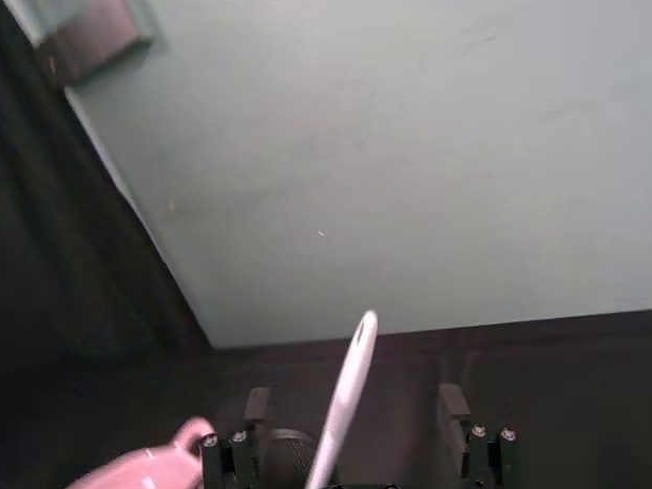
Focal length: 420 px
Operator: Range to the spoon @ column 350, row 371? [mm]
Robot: 193 mm
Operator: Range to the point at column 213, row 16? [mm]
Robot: 703 mm
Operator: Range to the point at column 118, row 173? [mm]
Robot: 930 mm
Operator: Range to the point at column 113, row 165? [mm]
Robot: 923 mm
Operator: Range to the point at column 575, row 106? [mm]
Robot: 591 mm
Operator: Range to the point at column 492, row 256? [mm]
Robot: 726 mm
